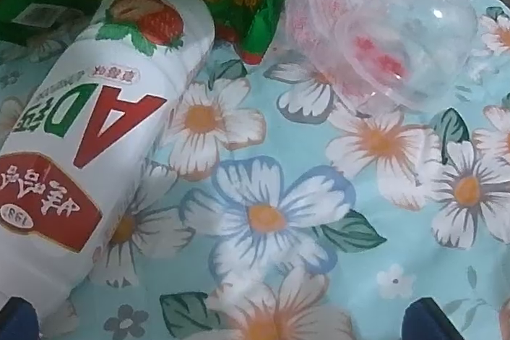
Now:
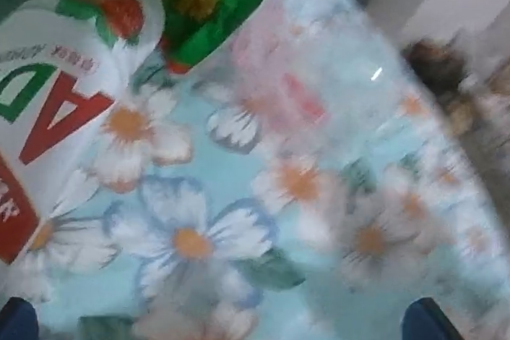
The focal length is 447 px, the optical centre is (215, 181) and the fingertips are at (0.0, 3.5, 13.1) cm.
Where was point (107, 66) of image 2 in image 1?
[150, 73]
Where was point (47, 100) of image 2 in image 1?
[93, 113]
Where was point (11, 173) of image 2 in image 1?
[67, 177]
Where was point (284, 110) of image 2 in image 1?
[358, 73]
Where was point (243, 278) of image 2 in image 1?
[318, 244]
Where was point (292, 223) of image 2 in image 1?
[371, 184]
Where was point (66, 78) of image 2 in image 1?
[110, 91]
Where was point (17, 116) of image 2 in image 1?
[67, 131]
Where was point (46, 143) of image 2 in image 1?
[98, 148]
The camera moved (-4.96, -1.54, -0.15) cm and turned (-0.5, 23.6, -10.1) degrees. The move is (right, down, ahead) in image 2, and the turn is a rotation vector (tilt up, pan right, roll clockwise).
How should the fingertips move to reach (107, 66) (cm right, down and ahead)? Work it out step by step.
Match in image 1: (150, 73)
Lens distortion: small
Corrected for the turn = (150, 73) rotated by (0.5, -23.6, 10.1) degrees = (-37, 23)
Shift in x = -37 − 107 = -144 px
Pixels from centre = -37 − 215 = -252 px
Depth = (focal length × move right − pixels from centre × move ahead) ÷ shift = (447 × (-4.96) − (-252) × (-0.15)) ÷ (-144) = (-2217.12 − 37.8) ÷ (-144) = -2254.92 ÷ (-144) = 15.7 cm
Right of the camera ≈ -4.0 cm
Down from the camera ≈ -4.2 cm
Offset = (right, down, depth) − fingertips = (-4.0, -4.2, 15.7) − (0.0, 3.5, 13.1) = (-4.0, -7.7, 2.6) cm
Is that point where the fingertips would close? no
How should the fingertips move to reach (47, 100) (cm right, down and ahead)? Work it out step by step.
Match in image 1: (93, 113)
Lens distortion: significant, but it mostly cancels in the depth
Corrected for the turn = (93, 113) rotated by (0.5, -23.6, 10.1) degrees = (-125, 49)
Shift in x = -125 − 47 = -172 px
Pixels from centre = -125 − 215 = -340 px
Depth = (focal length × move right − pixels from centre × move ahead) ÷ shift = (447 × (-4.96) − (-340) × (-0.15)) ÷ (-172) = (-2217.12 − 51) ÷ (-172) = -2268.12 ÷ (-172) = 13.2 cm
Right of the camera ≈ -5.3 cm
Down from the camera ≈ -2.5 cm
Offset = (right, down, depth) − fingertips = (-5.3, -2.5, 13.2) − (0.0, 3.5, 13.1) = (-5.3, -6.0, 0.1) cm
Is that point where the fingertips would close? no
